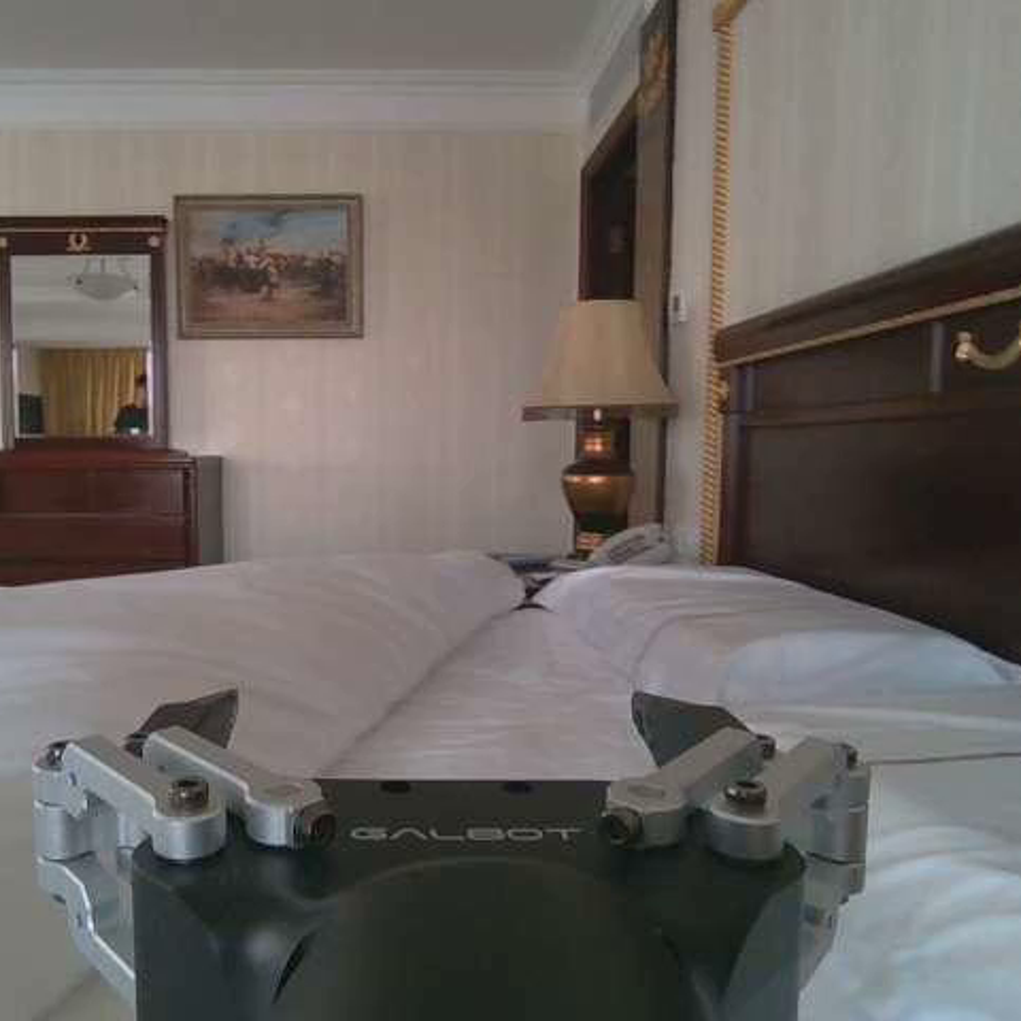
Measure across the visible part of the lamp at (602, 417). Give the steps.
Actual size ≈ 55.7 cm
Opposite edges: (564, 310), (631, 498)
Apparent size = √((631 - 564)² + (498 - 310)²) = 200 px
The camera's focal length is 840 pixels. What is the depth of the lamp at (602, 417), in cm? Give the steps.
Depth = focal length × actual size / apparent size = 840 × 55.7 / 200 = 233.9 cm
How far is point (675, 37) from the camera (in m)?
2.365
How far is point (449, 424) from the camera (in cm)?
361.5
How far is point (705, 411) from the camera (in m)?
2.082
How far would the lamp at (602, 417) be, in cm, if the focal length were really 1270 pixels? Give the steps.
Depth = focal length × actual size / apparent size = 1270 × 55.7 / 200 = 353.7 cm
